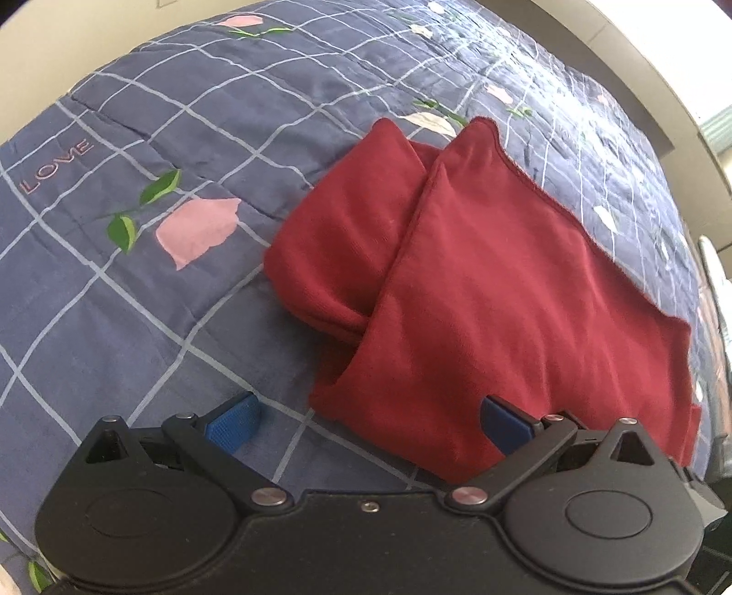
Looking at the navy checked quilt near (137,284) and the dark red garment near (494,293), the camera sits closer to the navy checked quilt.
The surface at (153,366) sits 0.13 meters from the camera.
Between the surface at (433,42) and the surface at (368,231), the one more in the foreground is the surface at (368,231).
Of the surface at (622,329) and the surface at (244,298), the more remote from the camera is the surface at (622,329).
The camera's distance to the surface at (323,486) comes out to 0.14 meters.
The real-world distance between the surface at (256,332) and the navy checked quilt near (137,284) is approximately 0.07 meters.
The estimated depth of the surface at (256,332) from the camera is 0.15 meters.
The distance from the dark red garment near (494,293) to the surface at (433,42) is 0.42 meters.
